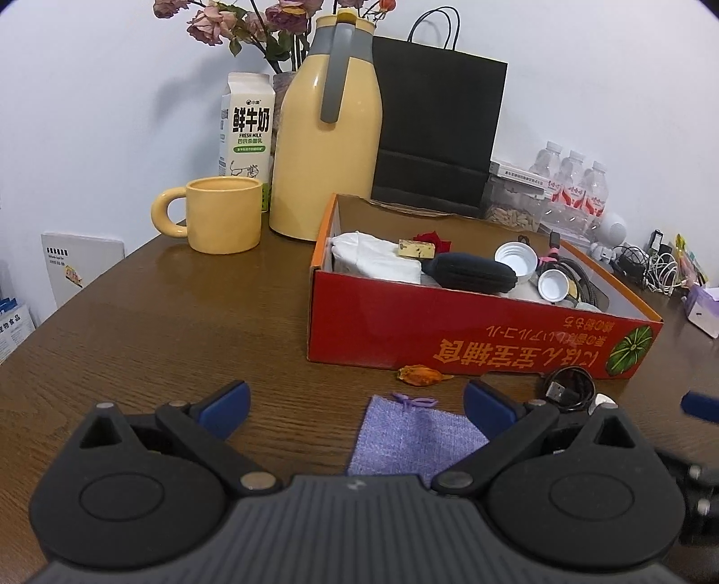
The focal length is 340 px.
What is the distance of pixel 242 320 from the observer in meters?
0.262

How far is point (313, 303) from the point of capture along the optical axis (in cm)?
20.3

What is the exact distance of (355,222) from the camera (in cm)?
40.4

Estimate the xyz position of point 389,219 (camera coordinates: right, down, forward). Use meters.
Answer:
(0.040, -0.100, 0.403)

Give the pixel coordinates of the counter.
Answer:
(180, 324)

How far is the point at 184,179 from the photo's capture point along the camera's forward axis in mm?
653

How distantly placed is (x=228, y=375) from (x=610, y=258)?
813 millimetres

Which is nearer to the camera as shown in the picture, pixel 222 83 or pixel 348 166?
pixel 348 166

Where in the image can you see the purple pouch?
(416, 443)

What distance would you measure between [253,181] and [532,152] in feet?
1.809

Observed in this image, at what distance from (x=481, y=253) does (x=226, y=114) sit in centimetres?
42.5

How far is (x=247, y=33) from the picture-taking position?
0.385m

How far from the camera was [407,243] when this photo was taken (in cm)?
28.2

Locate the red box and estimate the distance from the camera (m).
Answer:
(450, 335), 0.215 m

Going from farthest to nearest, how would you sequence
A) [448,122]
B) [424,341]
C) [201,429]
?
[448,122] > [424,341] > [201,429]

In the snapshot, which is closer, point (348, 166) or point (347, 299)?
point (347, 299)

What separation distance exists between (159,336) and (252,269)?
14.0 centimetres

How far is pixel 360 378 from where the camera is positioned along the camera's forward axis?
0.223 m

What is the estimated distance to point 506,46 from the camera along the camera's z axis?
1.563 feet

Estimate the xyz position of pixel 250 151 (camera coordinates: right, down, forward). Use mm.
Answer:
(-165, -230, 463)
